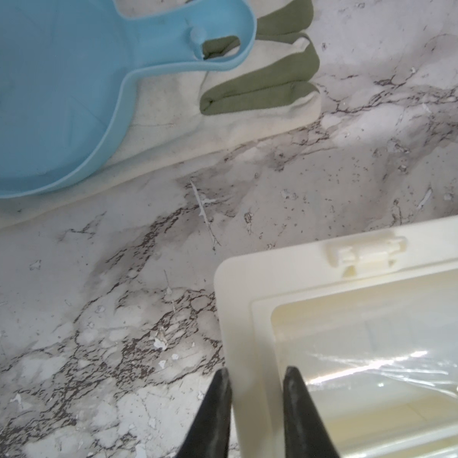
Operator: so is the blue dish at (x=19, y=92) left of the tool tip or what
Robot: Yes.
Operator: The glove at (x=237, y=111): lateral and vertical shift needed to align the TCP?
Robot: Left: 9 millimetres, up: 79 millimetres.
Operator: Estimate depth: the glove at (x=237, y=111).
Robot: 172 millimetres.
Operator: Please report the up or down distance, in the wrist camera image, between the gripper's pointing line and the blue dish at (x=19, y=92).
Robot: Up: 89 millimetres.
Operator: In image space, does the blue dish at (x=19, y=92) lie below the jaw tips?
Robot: No.
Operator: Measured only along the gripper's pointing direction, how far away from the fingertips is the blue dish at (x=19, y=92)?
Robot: 121 millimetres.
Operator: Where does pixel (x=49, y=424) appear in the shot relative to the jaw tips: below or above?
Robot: Below.
